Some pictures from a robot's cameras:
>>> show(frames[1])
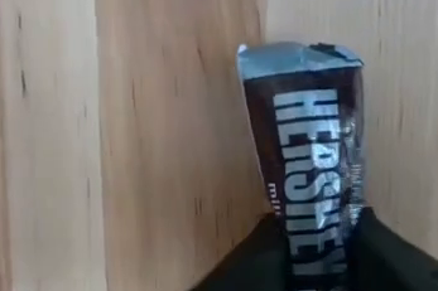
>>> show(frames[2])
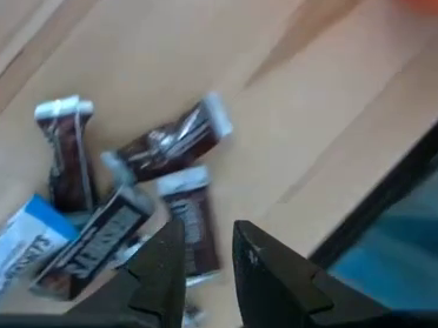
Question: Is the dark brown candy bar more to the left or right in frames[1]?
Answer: right

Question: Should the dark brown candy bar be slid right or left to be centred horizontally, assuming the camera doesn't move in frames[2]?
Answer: right

